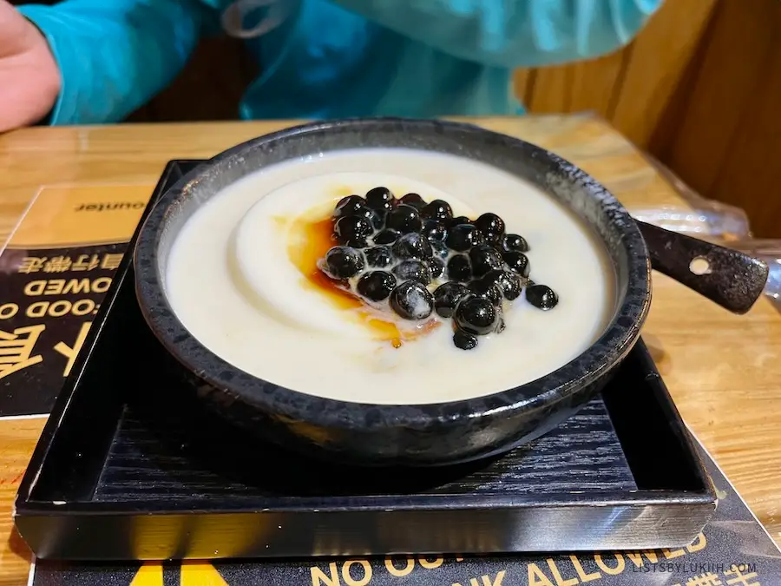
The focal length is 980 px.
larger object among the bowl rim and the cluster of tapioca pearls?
bowl rim

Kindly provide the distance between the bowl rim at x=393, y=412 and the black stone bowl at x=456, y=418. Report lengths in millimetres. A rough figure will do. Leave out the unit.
17

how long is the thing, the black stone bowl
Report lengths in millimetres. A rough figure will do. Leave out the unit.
182

